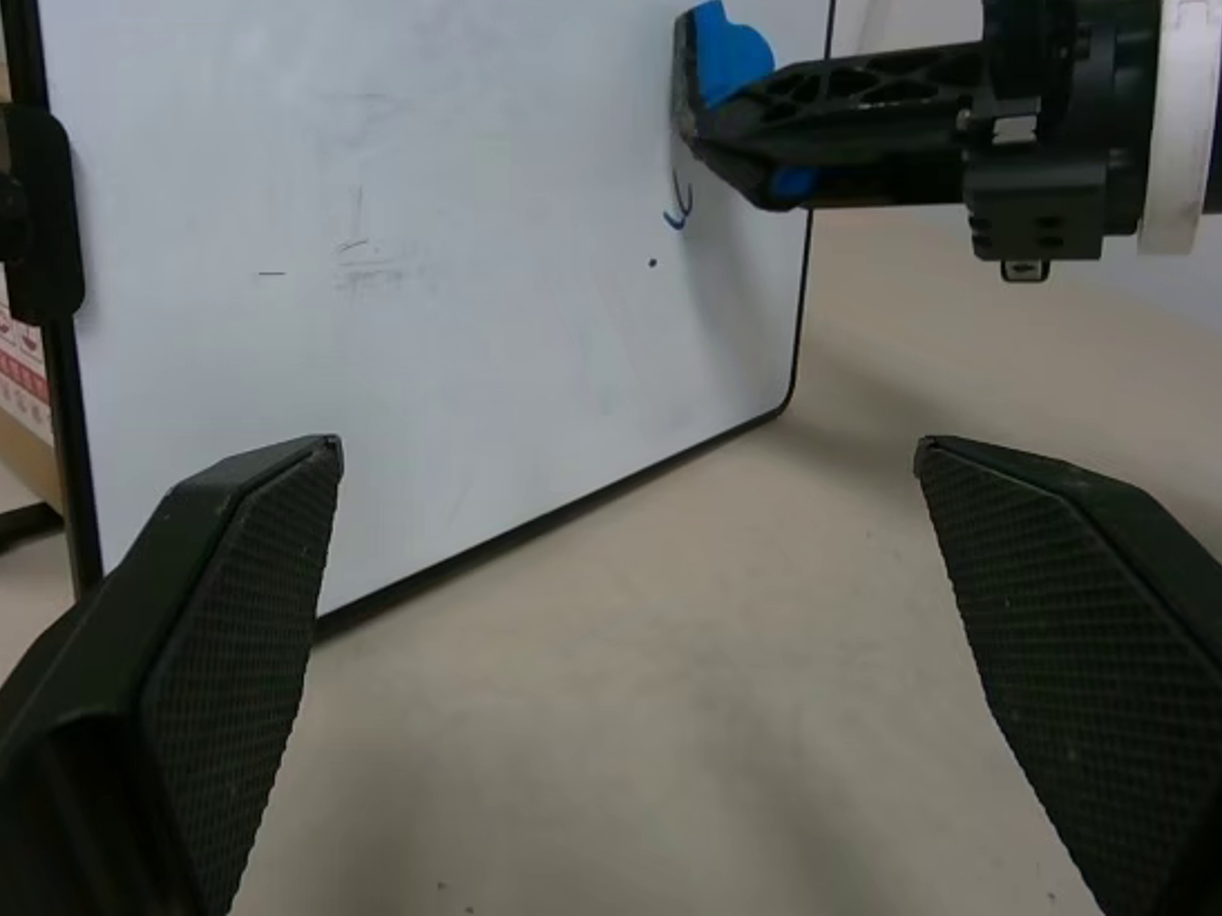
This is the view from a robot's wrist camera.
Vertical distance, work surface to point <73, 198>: 4 in
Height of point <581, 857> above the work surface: 0 in
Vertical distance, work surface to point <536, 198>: 4 in
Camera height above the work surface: 6 in
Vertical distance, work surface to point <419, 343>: 3 in
